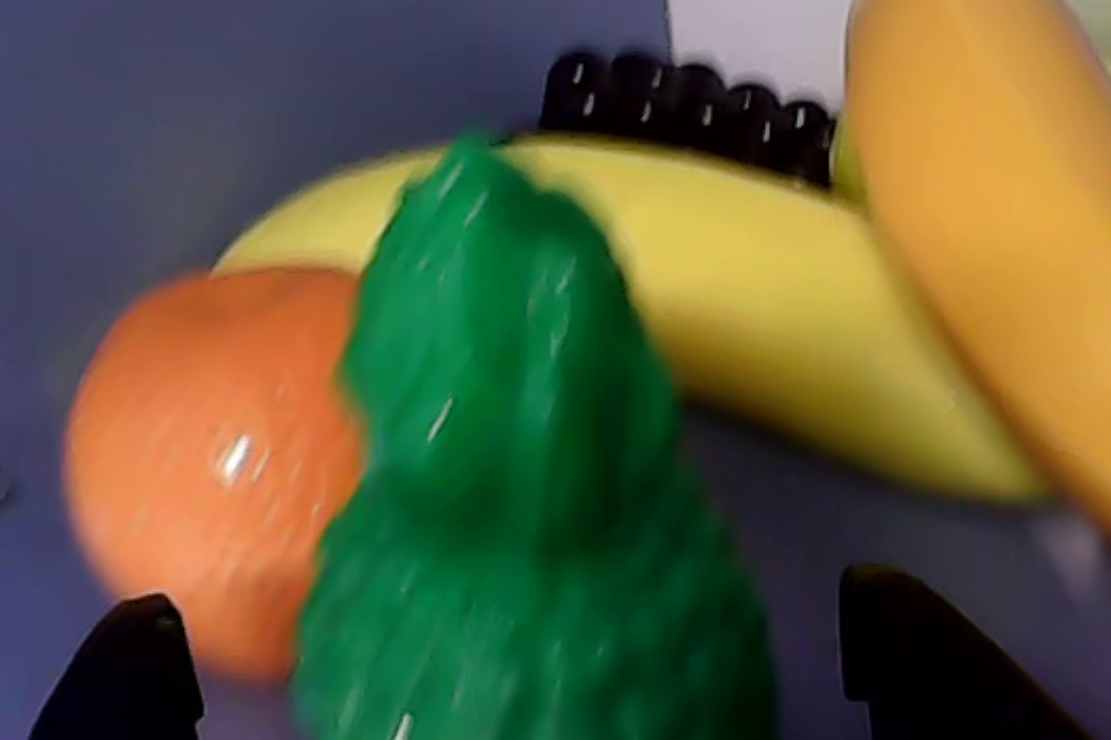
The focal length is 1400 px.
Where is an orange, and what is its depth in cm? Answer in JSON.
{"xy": [194, 446], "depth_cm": 15.4}
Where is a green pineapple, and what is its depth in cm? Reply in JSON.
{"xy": [535, 560], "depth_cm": 10.5}
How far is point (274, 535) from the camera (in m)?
0.15
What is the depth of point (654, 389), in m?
0.10
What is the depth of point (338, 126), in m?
0.29
